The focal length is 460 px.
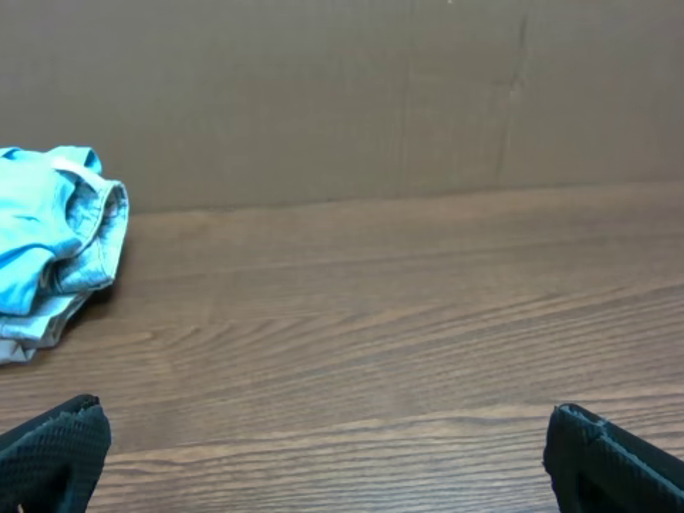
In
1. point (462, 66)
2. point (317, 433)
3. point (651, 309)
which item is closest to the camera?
point (317, 433)

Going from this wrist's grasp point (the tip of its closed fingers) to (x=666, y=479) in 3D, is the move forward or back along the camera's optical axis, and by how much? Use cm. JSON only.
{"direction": "back", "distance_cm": 3.0}

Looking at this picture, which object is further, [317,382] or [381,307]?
[381,307]

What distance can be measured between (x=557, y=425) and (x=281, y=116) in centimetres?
53.3

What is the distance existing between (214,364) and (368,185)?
1.171ft

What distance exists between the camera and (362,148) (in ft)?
1.989

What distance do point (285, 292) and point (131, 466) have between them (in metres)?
0.202

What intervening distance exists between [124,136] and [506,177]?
510mm

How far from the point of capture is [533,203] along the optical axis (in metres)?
0.628

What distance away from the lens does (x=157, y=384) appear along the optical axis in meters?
0.334

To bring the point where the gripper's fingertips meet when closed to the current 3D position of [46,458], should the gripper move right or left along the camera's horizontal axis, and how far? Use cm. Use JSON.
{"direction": "left", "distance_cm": 4.5}

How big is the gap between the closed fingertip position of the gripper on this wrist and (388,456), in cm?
21.1

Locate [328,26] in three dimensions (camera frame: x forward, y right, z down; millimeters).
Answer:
(529, -16, -264)

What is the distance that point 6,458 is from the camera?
0.214ft

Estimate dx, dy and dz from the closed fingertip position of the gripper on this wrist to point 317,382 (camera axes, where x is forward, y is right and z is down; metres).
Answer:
(0.242, -0.015, 0.058)

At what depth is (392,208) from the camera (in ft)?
1.999

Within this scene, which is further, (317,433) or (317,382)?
(317,382)

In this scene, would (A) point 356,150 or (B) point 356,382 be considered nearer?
(B) point 356,382

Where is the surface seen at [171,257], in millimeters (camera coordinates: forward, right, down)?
(497, -185, 1)

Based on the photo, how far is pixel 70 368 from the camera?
346 millimetres

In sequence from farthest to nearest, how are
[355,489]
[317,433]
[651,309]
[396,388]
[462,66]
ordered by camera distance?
[462,66] → [651,309] → [396,388] → [317,433] → [355,489]

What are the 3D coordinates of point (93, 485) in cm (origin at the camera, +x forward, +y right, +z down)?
(9.0, -5.0, 4.6)

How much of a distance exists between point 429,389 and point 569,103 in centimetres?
48.3

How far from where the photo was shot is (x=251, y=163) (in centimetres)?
59.2

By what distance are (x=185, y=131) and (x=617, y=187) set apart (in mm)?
602

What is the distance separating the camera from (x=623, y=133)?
659 mm

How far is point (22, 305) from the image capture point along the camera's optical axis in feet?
1.038
